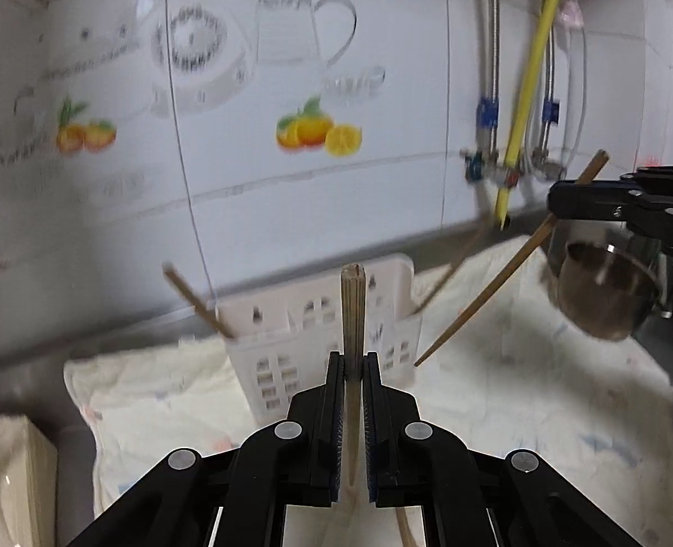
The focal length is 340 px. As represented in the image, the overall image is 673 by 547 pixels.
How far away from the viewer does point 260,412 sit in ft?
1.027

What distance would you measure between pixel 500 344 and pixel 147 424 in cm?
46.1

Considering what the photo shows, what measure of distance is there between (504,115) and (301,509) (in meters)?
0.569

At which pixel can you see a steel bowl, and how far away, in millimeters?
[604, 285], 364 millimeters

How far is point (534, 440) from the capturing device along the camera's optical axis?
0.963ft

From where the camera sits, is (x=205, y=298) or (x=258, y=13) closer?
(x=258, y=13)

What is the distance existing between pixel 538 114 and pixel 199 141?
0.489 m

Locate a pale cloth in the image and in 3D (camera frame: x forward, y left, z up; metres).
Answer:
(518, 390), at (0.357, -0.219, -0.142)

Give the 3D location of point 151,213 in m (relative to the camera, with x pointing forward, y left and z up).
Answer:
(0.310, 0.188, 0.060)

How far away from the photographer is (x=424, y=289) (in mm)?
474

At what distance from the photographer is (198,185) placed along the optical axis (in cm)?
32.0

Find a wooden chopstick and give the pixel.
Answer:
(352, 317)

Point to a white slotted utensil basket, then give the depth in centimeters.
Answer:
[294,338], 27.4 centimeters

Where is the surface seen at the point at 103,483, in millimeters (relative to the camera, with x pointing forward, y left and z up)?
(246, 247, -216)

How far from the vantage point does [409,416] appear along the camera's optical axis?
89 millimetres

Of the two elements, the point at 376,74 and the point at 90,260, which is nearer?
the point at 90,260

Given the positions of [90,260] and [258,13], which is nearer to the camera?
[258,13]

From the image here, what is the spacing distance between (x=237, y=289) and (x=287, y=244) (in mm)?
79

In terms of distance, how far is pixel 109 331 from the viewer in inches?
12.58

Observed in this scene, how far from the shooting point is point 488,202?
0.513 m

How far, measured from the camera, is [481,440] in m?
0.308
